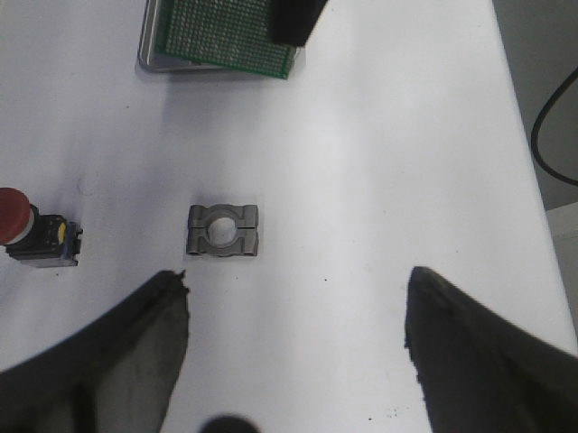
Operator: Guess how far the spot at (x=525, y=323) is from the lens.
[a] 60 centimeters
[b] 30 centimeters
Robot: b
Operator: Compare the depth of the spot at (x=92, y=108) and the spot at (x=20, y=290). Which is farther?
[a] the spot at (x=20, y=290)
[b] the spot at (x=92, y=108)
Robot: b
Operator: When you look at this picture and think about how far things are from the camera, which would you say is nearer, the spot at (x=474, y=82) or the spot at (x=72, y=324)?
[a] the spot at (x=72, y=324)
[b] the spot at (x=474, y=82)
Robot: a
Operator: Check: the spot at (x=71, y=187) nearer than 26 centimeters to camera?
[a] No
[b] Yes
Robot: a
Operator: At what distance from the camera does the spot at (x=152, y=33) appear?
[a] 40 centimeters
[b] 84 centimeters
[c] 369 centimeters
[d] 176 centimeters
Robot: a
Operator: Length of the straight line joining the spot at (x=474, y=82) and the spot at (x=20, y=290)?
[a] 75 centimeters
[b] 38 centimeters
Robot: b
